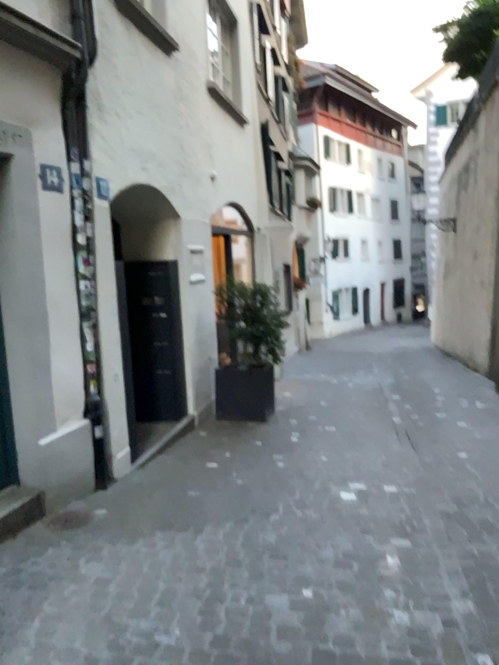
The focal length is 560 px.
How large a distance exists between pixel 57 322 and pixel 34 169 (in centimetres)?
96

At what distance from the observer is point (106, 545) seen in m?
3.10

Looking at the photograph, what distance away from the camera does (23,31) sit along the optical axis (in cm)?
311

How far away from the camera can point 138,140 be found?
15.8 feet

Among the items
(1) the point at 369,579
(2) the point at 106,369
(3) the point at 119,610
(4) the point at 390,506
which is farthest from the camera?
(2) the point at 106,369

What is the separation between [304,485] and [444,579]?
151 centimetres

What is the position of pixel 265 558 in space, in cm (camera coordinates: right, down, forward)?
(9, 124, 296)

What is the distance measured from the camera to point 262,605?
2.50 m

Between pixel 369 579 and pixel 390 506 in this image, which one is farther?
pixel 390 506

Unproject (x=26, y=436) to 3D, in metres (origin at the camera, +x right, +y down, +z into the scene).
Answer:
(-1.39, 0.69, 3.48)

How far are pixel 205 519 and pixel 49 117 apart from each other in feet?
8.91

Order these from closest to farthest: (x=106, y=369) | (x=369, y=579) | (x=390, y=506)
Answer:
(x=369, y=579)
(x=390, y=506)
(x=106, y=369)

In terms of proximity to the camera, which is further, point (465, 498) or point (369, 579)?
point (465, 498)

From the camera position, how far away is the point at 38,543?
3.13 meters

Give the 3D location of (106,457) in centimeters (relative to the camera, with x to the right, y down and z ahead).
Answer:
(-106, 98, 415)

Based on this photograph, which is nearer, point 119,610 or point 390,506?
point 119,610

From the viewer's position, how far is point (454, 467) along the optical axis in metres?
4.52

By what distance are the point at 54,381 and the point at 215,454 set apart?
1841mm

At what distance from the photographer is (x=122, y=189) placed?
14.7 feet

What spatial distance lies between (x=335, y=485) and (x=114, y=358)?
6.34 feet

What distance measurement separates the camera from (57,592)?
8.59 feet

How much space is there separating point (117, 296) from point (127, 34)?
2301mm

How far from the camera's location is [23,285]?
3367 mm
